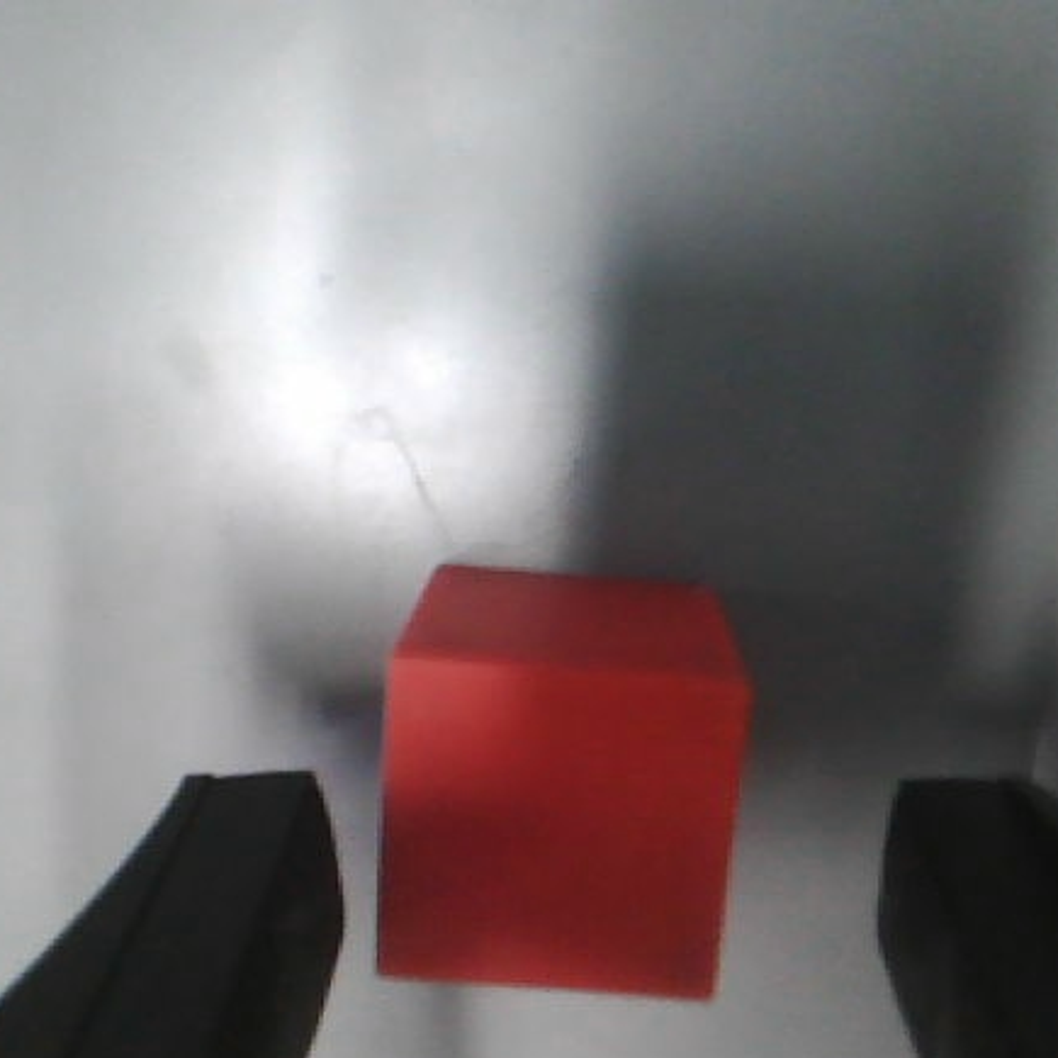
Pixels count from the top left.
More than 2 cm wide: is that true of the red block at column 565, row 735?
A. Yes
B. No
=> A.
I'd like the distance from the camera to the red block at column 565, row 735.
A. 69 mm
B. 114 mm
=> B.
